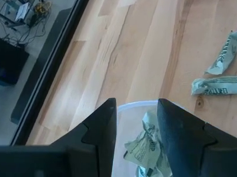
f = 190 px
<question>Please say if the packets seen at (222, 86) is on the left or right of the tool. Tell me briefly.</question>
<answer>For the packets seen at (222, 86), it's right.</answer>
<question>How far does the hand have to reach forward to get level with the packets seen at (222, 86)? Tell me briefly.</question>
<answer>Around 6.9 cm to go.</answer>
